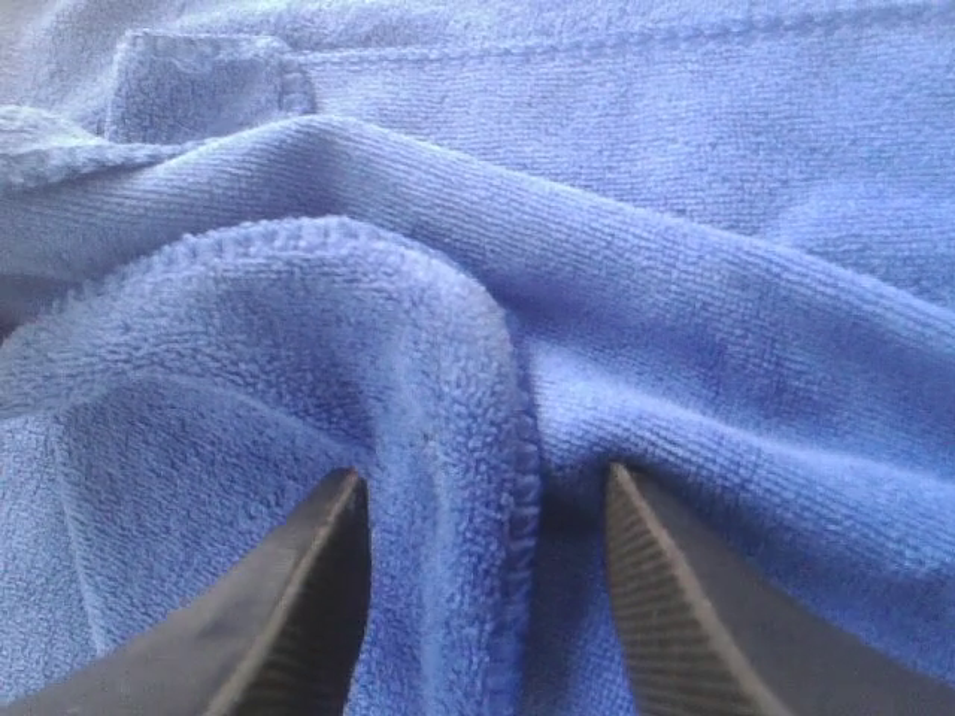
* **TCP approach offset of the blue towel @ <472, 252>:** 2.0 cm
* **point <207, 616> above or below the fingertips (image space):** below
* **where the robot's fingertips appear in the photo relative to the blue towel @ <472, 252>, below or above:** below
